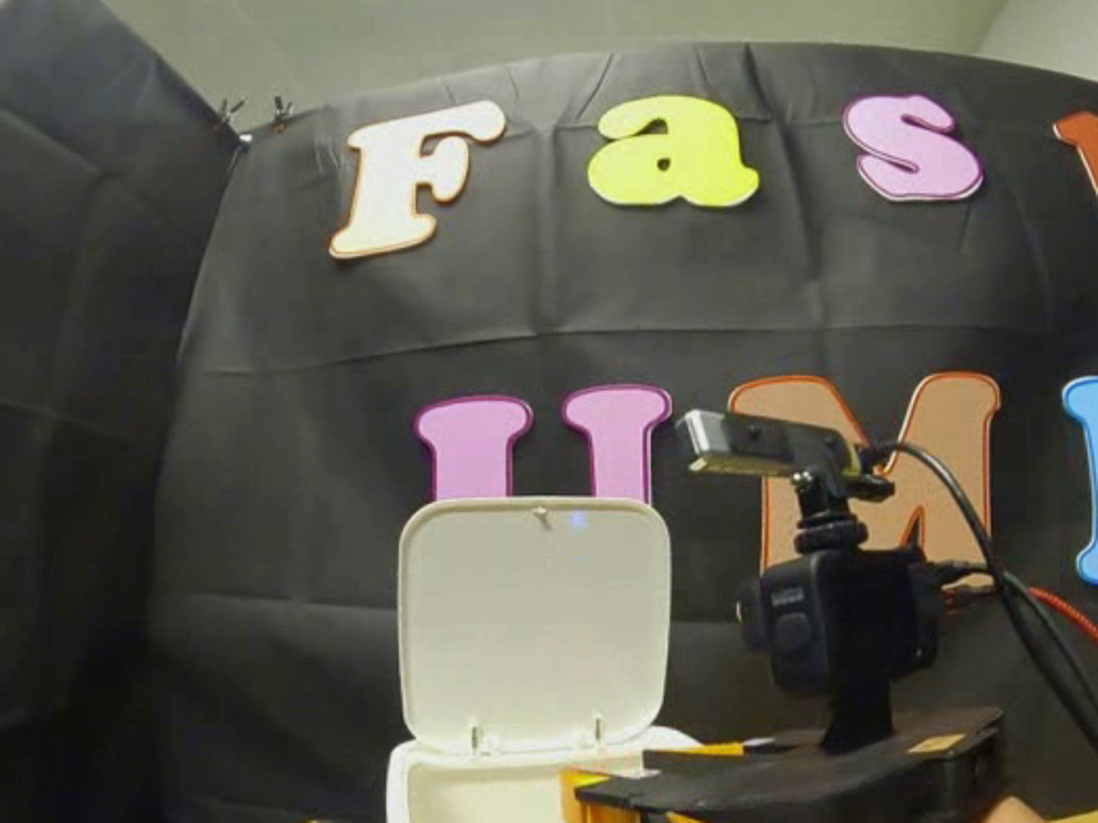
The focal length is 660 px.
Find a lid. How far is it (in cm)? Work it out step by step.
Location: (532, 572)
Edges: (397, 626), (668, 626)
Span in the image = 668 − 397 = 271 px
Real span ≈ 18.9 cm
Distance from the camera = focal length × real span / span in the image = 660 × 18.9 / 271 = 46.0 cm
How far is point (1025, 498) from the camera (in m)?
0.572
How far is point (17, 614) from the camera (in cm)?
59.8
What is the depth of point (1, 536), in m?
0.576
